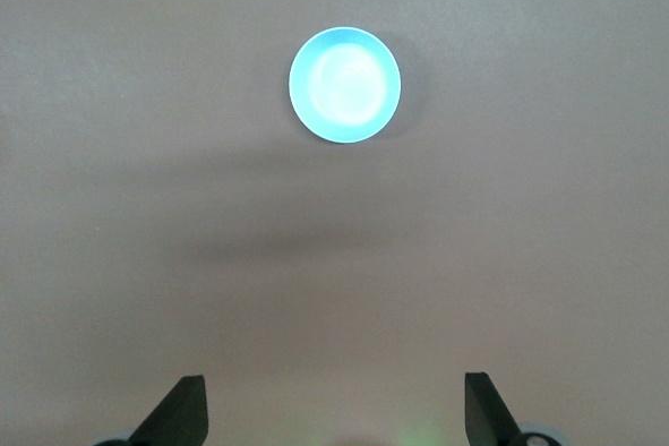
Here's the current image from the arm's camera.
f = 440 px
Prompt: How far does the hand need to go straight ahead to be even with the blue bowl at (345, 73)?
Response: 0.358m.

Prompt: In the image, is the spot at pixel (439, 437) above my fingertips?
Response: No.

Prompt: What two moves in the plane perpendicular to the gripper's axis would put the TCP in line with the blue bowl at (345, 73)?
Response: 0.008m left, then 0.188m up.

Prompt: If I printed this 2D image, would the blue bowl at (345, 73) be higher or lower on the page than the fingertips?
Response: Higher.

